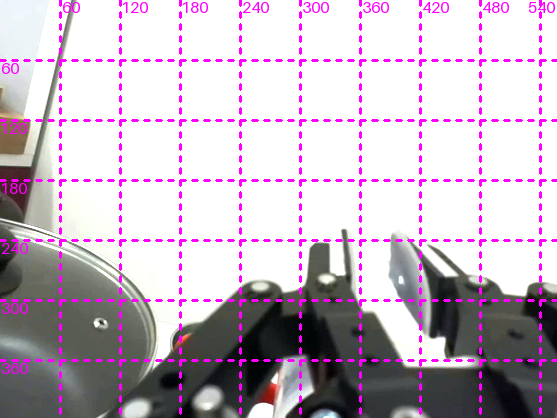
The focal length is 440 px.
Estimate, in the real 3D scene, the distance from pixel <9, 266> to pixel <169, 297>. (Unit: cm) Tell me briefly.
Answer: It comes to 69.8 cm.
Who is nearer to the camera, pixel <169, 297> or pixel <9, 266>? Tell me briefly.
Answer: Should be pixel <9, 266>.
